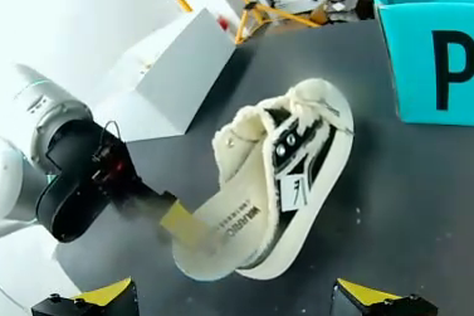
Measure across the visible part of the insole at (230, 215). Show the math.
Real size ≈ 6.3 cm
Endpoints: (211, 198), (261, 244)
Size in the image = √((261 − 211)² + (244 − 198)²) = 68 px
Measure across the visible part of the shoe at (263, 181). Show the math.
Real size ≈ 11.9 cm
Endpoints: (215, 156), (318, 211)
Size in the image = √((318 − 215)² + (211 − 156)²) = 117 px
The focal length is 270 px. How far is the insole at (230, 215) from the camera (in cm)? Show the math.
Depth = focal length × real size / size in the image = 270 × 6.3 / 68 = 25.0 cm
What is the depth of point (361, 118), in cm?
30.9
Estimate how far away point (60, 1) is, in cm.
106.3
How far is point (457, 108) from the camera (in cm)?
20.7
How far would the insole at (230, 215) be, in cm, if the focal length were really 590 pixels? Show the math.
Depth = focal length × real size / size in the image = 590 × 6.3 / 68 = 54.7 cm
